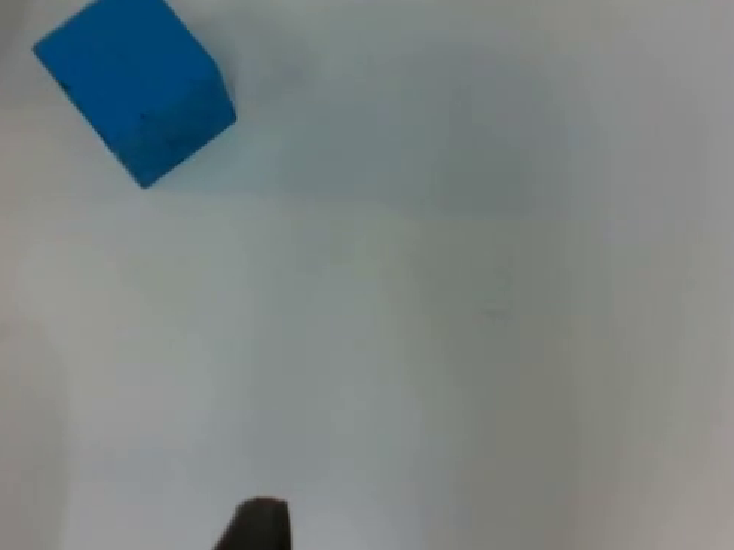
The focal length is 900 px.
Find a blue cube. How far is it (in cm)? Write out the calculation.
Pixel: (130, 64)
Endpoints: (86, 9), (197, 151)
Apparent size = √((197 − 86)² + (151 − 9)²) = 180 px
True size ≈ 6.7 cm
Depth = focal length × true size / apparent size = 900 × 6.7 / 180 = 33.5 cm
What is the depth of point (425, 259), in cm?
36.3
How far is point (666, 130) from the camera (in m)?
0.37
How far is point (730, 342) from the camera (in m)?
0.35
